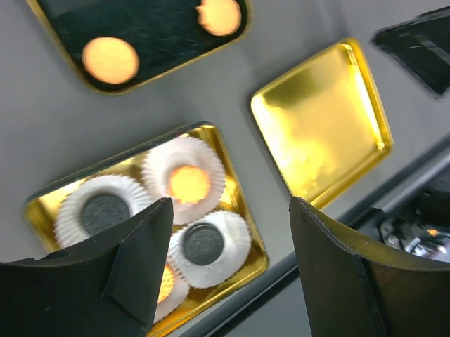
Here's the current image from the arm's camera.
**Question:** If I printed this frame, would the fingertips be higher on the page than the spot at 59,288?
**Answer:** Yep

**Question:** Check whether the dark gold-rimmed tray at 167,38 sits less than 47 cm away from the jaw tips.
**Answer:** Yep

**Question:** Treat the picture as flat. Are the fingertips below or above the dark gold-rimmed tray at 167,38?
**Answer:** Below

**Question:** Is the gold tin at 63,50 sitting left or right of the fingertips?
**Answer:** left

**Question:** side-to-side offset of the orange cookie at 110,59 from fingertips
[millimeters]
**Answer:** left: 110

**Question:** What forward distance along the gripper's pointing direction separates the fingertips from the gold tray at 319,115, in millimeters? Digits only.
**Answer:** 203

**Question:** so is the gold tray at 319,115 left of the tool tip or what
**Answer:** Nope

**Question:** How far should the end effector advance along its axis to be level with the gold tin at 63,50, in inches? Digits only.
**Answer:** 5.9

